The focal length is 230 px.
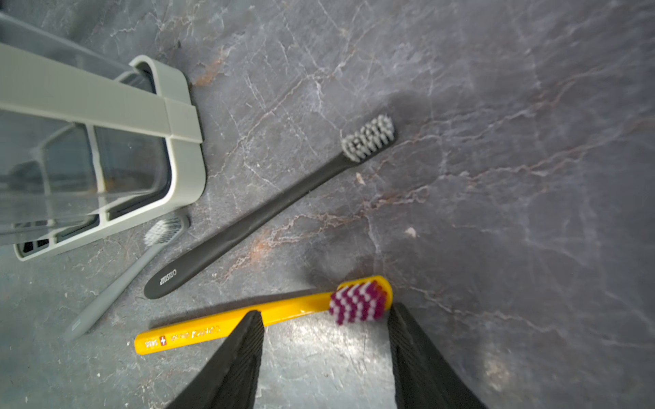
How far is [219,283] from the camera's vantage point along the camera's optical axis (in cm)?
13.9

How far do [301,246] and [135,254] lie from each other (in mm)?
140

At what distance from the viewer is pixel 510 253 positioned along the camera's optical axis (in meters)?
0.083

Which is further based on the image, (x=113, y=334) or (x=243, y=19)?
(x=113, y=334)

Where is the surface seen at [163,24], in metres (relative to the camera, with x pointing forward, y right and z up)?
(0.151, -0.105, 0.107)

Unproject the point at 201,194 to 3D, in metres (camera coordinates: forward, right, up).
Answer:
(0.141, -0.074, 0.002)

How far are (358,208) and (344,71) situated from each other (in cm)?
5.9

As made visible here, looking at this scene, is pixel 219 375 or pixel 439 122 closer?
pixel 219 375

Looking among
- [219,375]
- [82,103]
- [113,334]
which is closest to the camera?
[219,375]

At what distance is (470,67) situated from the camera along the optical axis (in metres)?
0.086

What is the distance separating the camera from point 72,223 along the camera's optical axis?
0.166 metres

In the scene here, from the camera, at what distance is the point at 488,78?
0.084 m

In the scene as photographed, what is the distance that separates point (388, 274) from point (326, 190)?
0.146 feet

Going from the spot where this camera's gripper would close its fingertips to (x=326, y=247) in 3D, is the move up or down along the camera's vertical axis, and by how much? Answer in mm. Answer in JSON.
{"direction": "up", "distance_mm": 28}

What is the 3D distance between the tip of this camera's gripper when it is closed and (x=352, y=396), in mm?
42

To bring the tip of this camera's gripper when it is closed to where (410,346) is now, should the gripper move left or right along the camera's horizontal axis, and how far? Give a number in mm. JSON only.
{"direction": "right", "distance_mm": 28}

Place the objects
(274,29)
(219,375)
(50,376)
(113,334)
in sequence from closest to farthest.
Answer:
(219,375), (274,29), (113,334), (50,376)

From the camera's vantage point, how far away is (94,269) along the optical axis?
0.194 m

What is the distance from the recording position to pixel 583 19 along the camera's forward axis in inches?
2.91

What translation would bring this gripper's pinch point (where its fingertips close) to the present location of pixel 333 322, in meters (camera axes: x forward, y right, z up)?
(0.016, 0.005, -0.006)

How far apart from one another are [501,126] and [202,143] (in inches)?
5.92

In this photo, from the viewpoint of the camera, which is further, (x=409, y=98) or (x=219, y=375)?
(x=409, y=98)

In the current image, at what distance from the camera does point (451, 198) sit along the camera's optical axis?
0.295 ft

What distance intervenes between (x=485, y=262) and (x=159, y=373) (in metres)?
0.215

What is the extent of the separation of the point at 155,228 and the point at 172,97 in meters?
0.071

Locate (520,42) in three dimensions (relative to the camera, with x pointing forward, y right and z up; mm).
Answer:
(80, 70, 51)

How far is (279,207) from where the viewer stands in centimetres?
11.6
